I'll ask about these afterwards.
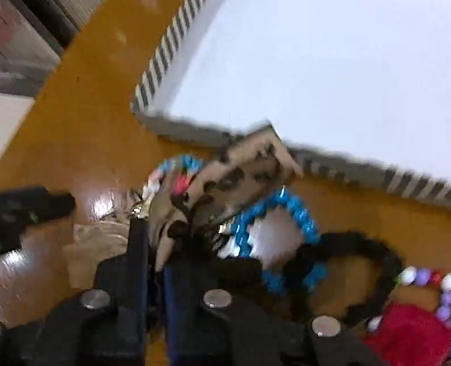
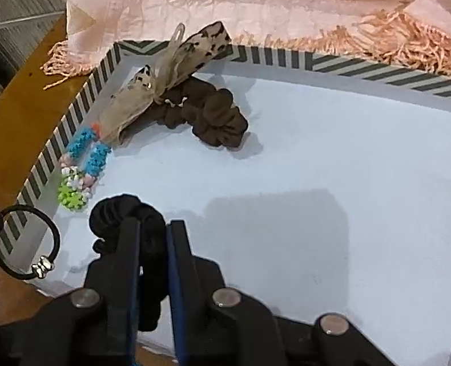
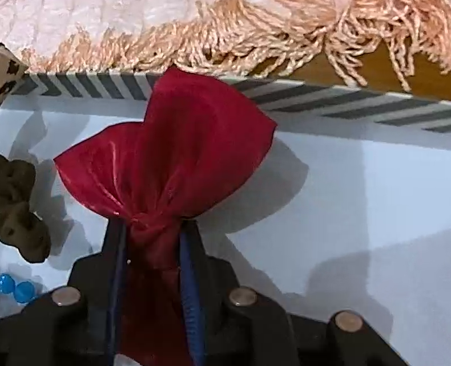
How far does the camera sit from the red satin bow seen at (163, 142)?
11.5 cm

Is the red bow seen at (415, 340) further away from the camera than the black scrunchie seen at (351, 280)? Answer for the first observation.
no

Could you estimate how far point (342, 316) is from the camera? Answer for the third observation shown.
7.7 cm

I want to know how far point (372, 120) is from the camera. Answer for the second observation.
25.4 cm

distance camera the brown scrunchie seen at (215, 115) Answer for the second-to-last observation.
23.9 cm

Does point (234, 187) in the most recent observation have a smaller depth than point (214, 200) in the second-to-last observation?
yes

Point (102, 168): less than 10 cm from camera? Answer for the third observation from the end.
no

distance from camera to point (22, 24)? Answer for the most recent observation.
19.8 cm

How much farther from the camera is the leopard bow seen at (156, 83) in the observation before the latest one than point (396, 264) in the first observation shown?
7.8 cm

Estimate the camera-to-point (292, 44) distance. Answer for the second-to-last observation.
29.7 cm

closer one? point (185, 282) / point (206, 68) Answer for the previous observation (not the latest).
point (185, 282)

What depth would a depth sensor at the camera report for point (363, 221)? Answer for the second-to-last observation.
22.2 cm

